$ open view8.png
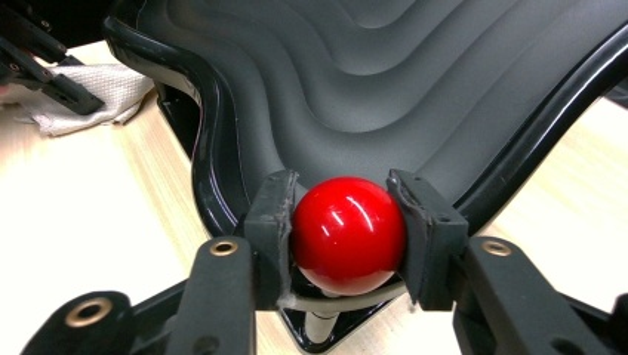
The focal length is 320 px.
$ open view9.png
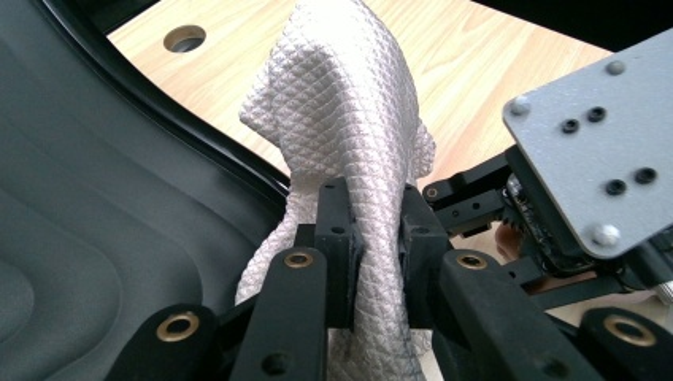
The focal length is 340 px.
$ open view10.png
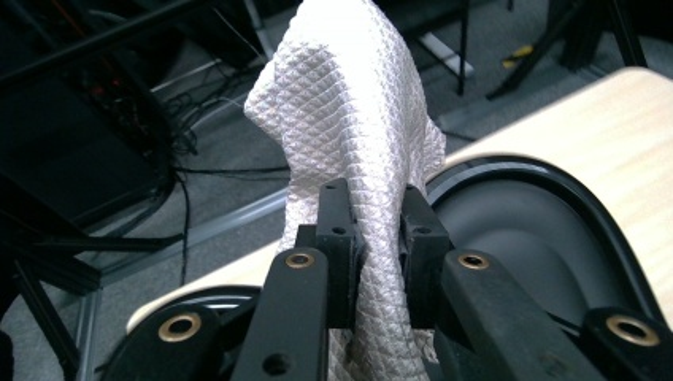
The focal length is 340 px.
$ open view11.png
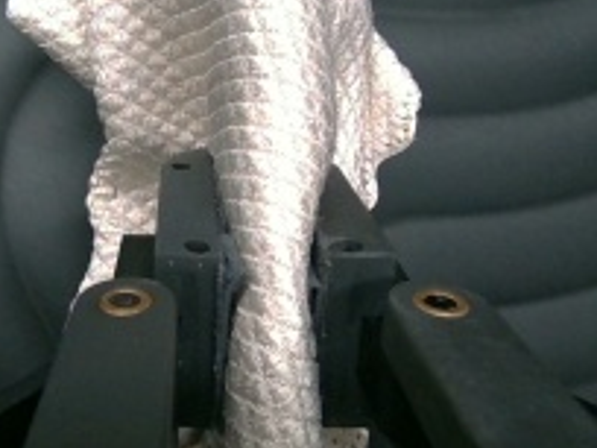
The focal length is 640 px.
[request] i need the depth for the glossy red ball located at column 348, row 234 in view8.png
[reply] 81 millimeters from the camera.
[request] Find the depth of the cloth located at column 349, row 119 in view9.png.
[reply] Roughly 91 millimeters.
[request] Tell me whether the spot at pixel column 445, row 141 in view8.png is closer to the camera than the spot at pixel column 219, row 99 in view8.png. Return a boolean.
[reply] true
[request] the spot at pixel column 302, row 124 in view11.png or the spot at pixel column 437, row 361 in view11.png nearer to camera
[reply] The spot at pixel column 437, row 361 in view11.png, I think.
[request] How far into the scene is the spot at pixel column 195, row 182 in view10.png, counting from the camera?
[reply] It's roughly 1516 millimeters from the lens.
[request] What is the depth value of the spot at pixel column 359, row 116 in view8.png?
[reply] Around 150 millimeters.
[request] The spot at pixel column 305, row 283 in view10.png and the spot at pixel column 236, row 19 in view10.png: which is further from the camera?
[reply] The spot at pixel column 236, row 19 in view10.png sits farther back.
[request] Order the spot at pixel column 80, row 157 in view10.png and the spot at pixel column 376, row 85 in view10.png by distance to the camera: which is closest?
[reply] The spot at pixel column 376, row 85 in view10.png is in front.
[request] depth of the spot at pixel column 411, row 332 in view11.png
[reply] The depth is 73 millimeters.
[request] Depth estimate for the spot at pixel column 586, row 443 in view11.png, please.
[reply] Around 60 millimeters.
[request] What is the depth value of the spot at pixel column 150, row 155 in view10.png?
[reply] It's roughly 1511 millimeters from the lens.
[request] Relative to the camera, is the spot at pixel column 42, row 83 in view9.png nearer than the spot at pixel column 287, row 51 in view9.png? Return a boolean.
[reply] false
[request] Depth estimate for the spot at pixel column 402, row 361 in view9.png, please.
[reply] It's roughly 79 millimeters from the lens.
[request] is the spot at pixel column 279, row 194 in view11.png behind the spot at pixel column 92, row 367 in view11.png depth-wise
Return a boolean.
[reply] true
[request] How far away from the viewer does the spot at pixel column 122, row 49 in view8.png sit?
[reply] 197 millimeters from the camera.
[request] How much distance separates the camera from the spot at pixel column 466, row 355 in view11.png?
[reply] About 70 millimeters.
